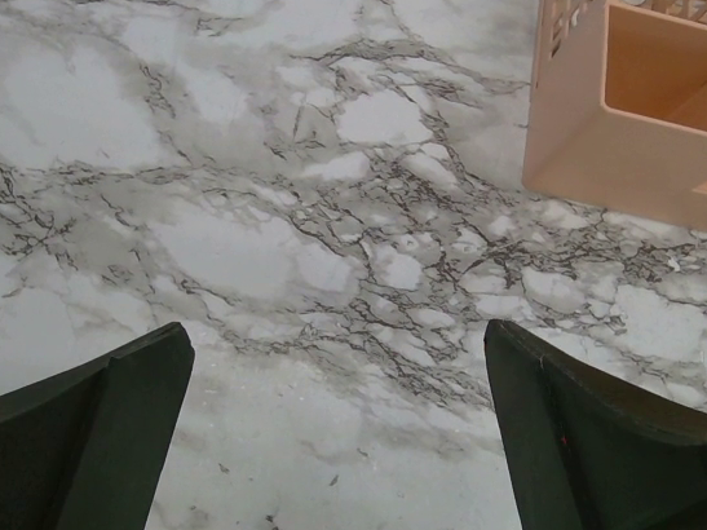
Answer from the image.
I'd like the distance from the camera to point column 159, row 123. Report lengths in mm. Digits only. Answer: 300
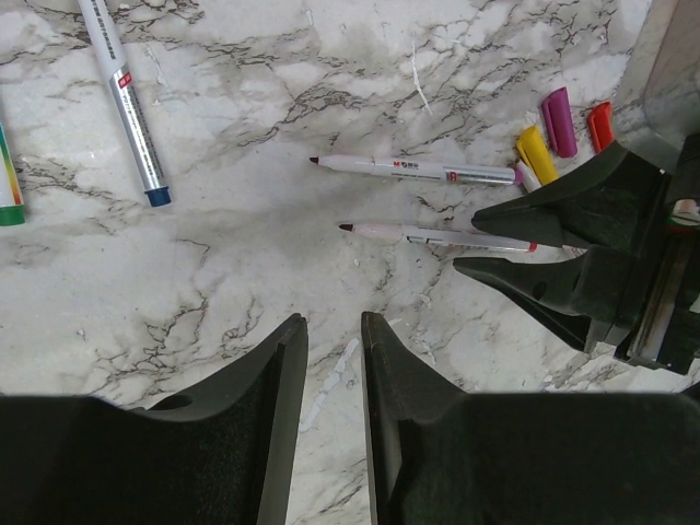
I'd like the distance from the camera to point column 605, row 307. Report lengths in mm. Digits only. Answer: 129
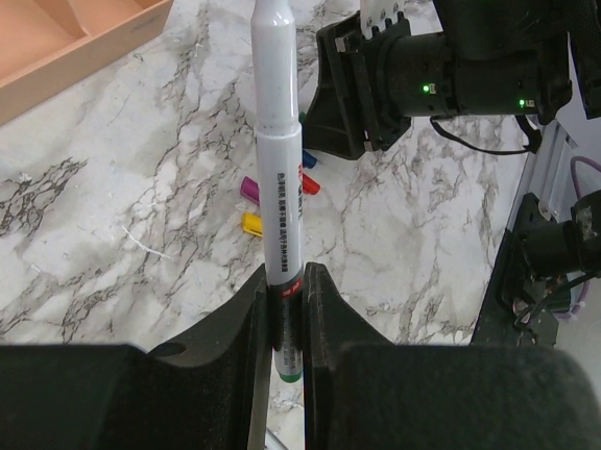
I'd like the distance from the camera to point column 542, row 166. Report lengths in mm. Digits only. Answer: 627
